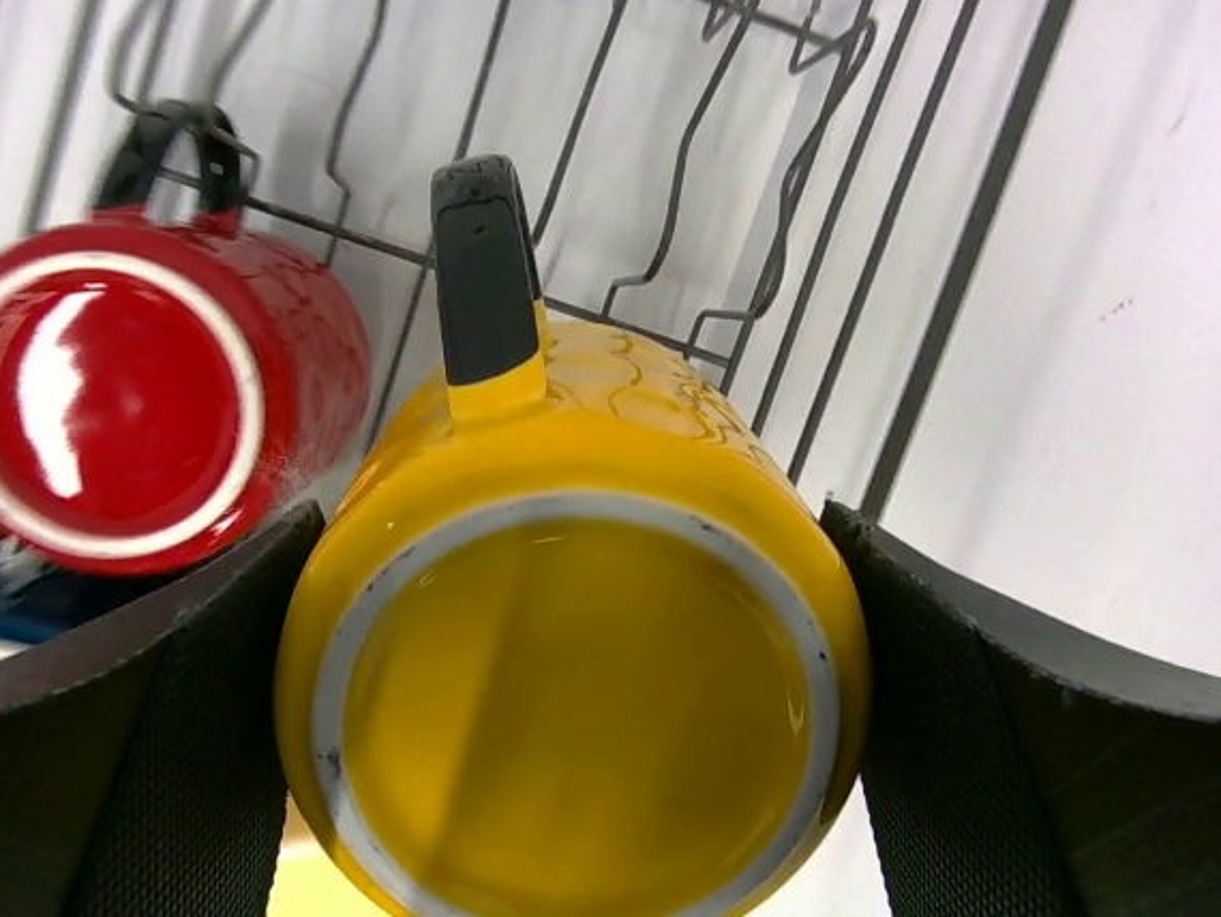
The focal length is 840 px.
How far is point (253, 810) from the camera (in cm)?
10.5
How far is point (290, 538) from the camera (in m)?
0.124
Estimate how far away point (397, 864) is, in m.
0.107
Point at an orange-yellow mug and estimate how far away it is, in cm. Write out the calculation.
Location: (575, 663)
Endpoints: (344, 500), (870, 678)
Span in pixels = sqrt((870 - 344)^2 + (678 - 500)^2) = 555 px
Physical span ≈ 7.2 cm
Depth = focal length * physical span / span in pixels = 840 * 7.2 / 555 = 10.9 cm
